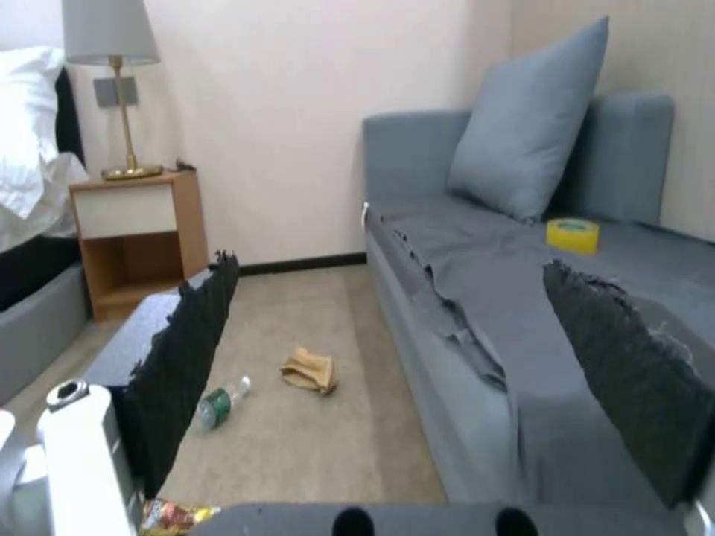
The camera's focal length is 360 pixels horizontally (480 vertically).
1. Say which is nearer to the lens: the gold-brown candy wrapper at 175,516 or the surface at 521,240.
the gold-brown candy wrapper at 175,516
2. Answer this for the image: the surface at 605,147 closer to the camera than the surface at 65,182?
yes
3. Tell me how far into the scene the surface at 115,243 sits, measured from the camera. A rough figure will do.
166 centimeters
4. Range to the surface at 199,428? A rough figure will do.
96 centimeters
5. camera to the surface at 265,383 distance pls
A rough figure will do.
112 centimeters
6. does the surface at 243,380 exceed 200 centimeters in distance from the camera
no
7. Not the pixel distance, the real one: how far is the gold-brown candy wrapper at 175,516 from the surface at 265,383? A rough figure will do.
41 centimeters
